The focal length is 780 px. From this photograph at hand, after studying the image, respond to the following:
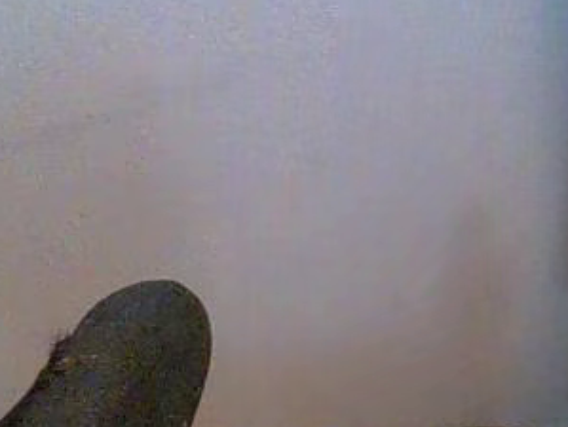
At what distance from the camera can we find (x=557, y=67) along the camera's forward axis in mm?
559

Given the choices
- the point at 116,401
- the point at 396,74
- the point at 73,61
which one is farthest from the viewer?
the point at 396,74

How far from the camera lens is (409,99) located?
1.784ft

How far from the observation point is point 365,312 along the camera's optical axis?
0.64m

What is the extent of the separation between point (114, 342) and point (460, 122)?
510 millimetres

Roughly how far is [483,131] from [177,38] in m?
0.24

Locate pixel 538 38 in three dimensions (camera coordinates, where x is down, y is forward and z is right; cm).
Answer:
(-12.3, 54.3, 18.0)

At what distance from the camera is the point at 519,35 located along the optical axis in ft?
1.77

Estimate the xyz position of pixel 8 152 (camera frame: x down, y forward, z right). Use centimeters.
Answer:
(-3.6, 48.9, -16.7)

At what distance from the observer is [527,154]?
59.6cm

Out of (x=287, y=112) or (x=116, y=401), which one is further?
(x=287, y=112)

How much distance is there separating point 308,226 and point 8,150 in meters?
0.21

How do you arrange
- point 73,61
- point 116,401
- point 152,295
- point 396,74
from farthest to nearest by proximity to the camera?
point 396,74
point 73,61
point 152,295
point 116,401

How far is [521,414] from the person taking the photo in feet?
2.60

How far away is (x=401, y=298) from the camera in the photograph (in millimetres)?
645

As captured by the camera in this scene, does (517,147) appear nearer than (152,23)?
No

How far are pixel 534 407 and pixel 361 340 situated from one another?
0.837ft

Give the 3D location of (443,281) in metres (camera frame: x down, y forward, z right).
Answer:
(0.059, 0.648, 0.136)

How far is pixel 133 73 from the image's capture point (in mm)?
485

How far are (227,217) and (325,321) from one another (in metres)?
0.14

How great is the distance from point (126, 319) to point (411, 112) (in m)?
0.48

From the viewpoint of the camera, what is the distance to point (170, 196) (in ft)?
1.76
